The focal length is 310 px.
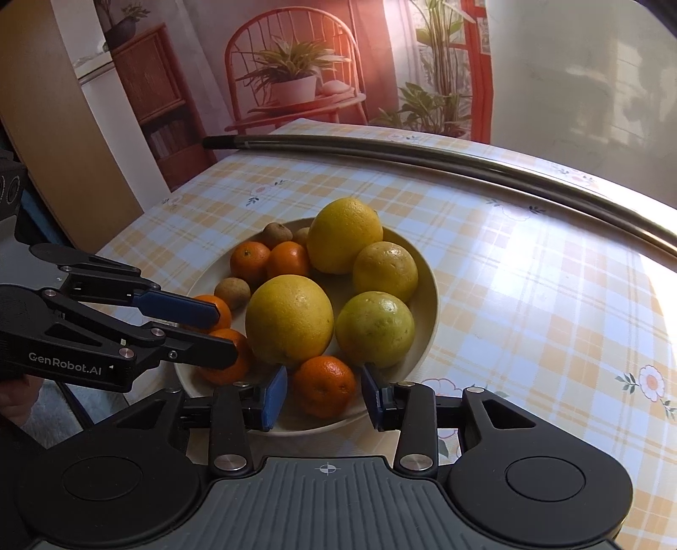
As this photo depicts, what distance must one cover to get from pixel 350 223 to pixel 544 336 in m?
0.166

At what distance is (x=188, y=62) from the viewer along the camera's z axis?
69.8cm

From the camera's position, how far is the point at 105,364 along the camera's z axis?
10.3 centimetres

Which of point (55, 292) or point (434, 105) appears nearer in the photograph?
point (55, 292)

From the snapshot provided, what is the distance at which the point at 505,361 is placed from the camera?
182 mm

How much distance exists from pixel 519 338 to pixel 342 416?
0.443ft

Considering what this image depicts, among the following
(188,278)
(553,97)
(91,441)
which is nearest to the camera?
(91,441)

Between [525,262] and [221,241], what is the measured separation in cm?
31.5

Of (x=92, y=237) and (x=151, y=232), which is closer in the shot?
(x=151, y=232)

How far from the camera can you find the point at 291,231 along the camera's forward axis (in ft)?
0.946

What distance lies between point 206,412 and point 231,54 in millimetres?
1012

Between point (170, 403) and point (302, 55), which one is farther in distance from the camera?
point (302, 55)

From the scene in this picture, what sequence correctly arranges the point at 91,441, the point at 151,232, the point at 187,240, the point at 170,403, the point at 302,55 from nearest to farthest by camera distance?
the point at 91,441
the point at 170,403
the point at 187,240
the point at 151,232
the point at 302,55

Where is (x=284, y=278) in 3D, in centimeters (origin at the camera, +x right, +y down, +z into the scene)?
(-2.5, -1.0, 19.4)

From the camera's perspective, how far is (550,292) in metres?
0.208

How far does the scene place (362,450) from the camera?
0.544 feet

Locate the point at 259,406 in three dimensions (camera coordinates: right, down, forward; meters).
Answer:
(-0.021, 0.036, 0.096)

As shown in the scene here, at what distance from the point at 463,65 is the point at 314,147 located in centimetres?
81.2

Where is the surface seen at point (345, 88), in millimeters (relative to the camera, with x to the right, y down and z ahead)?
(65, -654, 844)

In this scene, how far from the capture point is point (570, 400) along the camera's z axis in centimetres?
14.9

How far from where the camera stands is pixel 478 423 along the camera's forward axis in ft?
0.222

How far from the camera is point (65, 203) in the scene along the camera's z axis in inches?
31.83

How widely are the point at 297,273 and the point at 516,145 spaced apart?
1356 mm
